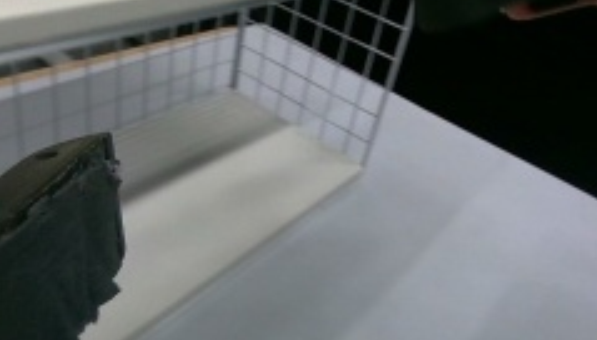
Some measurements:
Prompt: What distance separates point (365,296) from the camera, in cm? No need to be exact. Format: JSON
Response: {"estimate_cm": 37}

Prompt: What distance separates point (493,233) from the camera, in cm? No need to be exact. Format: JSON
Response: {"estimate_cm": 45}

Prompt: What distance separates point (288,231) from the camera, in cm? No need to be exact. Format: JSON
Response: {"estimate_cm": 40}

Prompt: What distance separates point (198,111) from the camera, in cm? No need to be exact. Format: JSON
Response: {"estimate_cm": 48}

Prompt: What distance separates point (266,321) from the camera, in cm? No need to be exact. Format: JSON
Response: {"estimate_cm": 34}

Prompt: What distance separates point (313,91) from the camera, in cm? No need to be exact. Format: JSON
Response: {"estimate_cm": 58}

